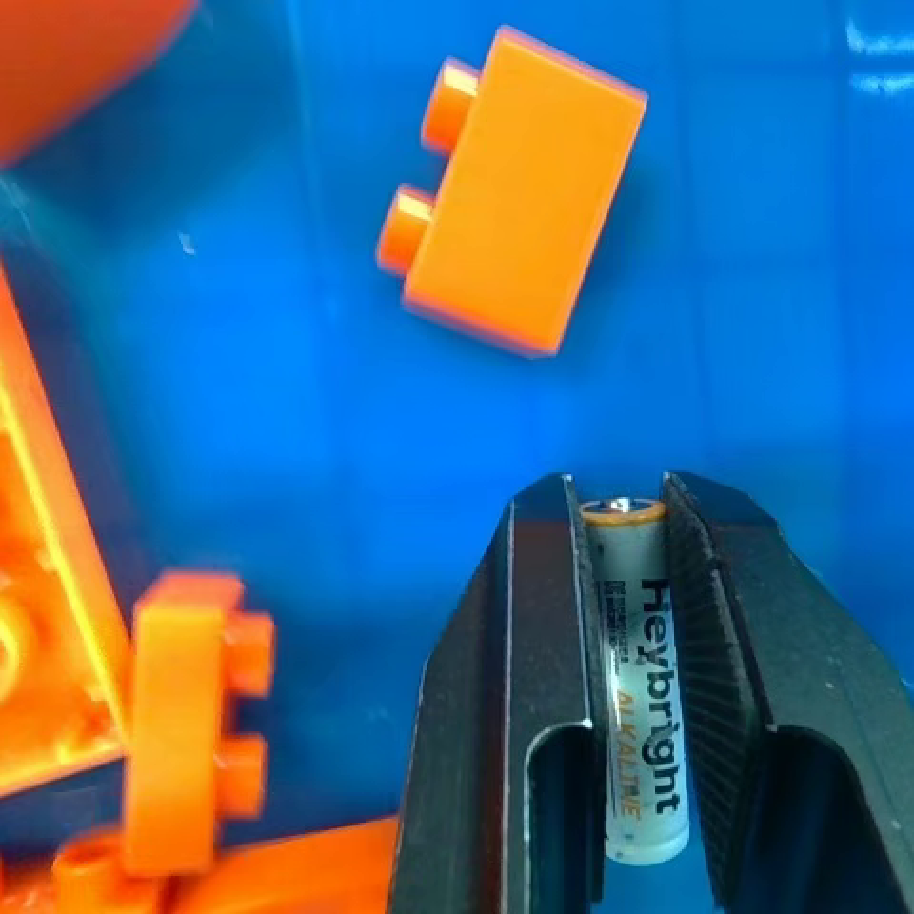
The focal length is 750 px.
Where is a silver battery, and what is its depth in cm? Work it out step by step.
Pixel: (638, 684)
Edge pixels: (624, 497), (650, 865)
Apparent span = √((650 - 624)² + (865 - 497)²) = 369 px
True span ≈ 4.9 cm
Distance from the camera = focal length · true span / apparent span = 750 · 4.9 / 369 = 10.0 cm
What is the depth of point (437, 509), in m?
0.109
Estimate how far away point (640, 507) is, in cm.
9.4
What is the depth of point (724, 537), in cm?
7.7
